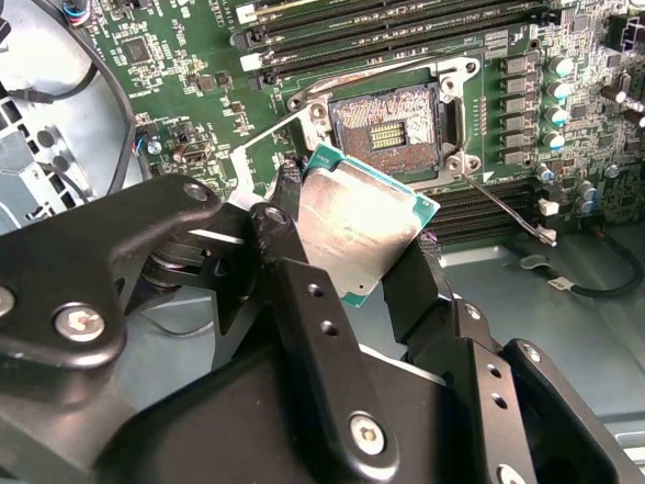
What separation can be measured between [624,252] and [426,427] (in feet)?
0.797

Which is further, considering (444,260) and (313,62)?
(444,260)

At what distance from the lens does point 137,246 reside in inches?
3.32

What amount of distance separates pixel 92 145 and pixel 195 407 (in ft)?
0.818

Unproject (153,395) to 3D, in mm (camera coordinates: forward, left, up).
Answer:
(248, 98, -89)

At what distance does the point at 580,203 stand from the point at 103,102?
0.957 feet

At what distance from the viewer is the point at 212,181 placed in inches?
10.54

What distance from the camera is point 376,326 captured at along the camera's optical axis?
257 mm

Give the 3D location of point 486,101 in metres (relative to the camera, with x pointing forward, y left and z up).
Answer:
(0.236, -0.090, 0.077)

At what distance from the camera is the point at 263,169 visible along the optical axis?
263 mm

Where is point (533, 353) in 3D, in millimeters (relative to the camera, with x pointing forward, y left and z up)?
(109, -54, -28)

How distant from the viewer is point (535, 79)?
0.229 metres

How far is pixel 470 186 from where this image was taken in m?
0.266

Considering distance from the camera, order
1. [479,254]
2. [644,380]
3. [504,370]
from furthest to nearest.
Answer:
[479,254] → [644,380] → [504,370]

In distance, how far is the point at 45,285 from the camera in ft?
0.214

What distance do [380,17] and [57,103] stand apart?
187mm

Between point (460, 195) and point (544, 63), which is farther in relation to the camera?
point (460, 195)

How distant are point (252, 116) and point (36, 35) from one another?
0.397 ft

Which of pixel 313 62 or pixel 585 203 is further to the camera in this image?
pixel 585 203

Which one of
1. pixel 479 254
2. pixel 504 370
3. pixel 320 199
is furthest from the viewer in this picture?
pixel 479 254

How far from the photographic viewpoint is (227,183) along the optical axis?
269 millimetres

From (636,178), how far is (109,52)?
1.018 feet

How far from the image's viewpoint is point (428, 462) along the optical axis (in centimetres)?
7.1
